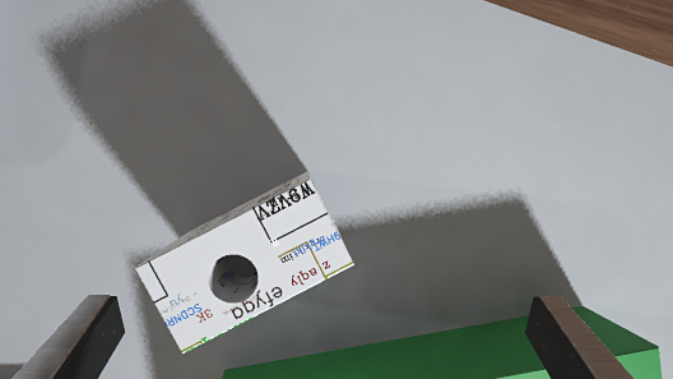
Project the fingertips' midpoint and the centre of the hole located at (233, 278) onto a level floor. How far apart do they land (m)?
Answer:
0.028 m
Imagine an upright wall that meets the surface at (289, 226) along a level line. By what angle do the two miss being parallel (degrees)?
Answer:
90°
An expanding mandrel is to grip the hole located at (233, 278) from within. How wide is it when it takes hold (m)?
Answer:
0.016 m
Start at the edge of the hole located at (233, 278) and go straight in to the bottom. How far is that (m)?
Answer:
0.030 m
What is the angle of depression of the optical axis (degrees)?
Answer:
84°
